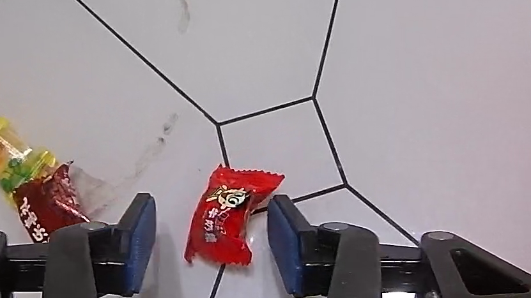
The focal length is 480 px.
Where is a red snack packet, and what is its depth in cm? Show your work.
Position in the image: (230, 198)
Opposite edges: (212, 261), (248, 170)
Span in the image = sqrt((248 - 212)^2 + (261 - 170)^2) = 98 px
True span: about 3.8 cm
Distance from the camera = focal length * true span / span in the image = 480 * 3.8 / 98 = 18.6 cm
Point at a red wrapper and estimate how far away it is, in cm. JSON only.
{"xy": [45, 203], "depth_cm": 19.2}
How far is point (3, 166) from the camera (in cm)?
21.1
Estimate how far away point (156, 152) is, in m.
0.21
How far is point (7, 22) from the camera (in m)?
0.29
